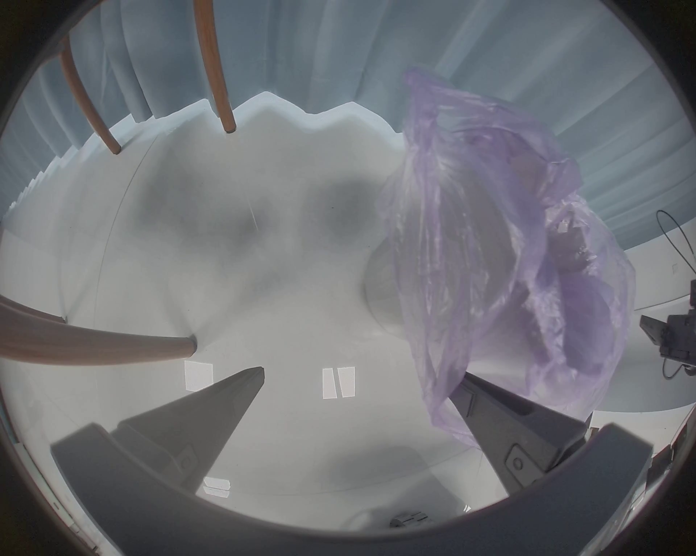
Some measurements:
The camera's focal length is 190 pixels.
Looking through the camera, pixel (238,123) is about 302 mm away.
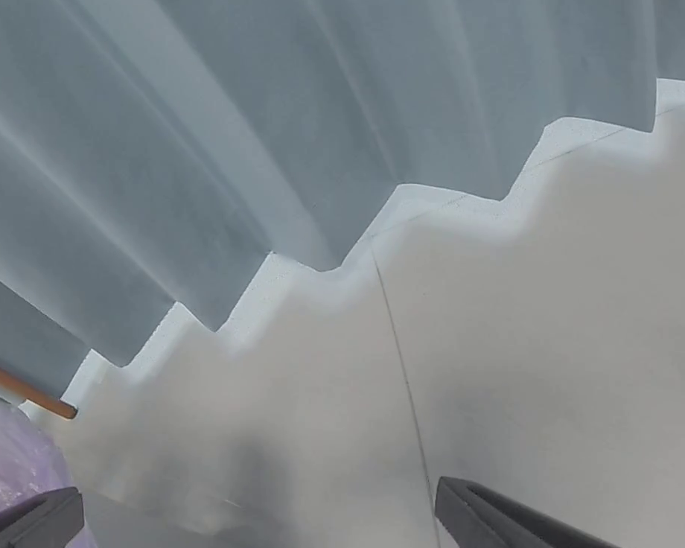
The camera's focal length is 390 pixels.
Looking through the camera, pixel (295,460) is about 355 mm away.
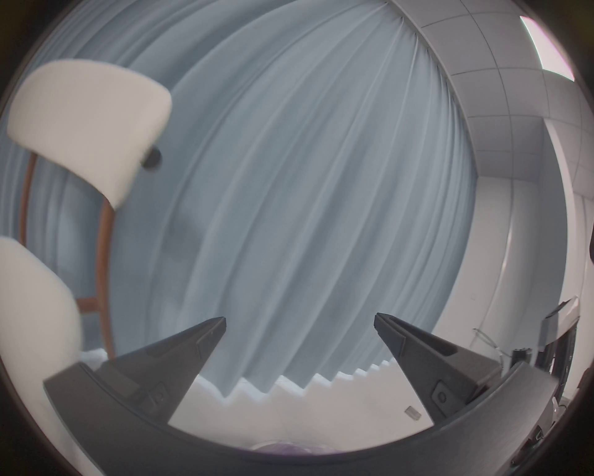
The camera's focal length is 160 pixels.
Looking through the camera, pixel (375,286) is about 716 mm away.
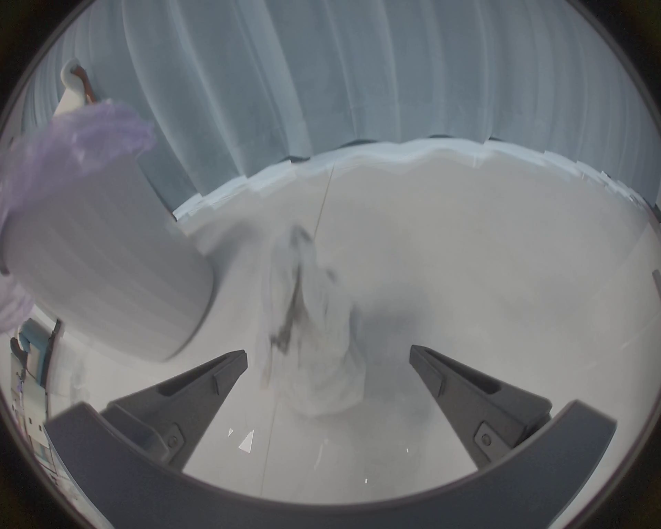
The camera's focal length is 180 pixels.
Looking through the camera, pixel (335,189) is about 315 mm away.
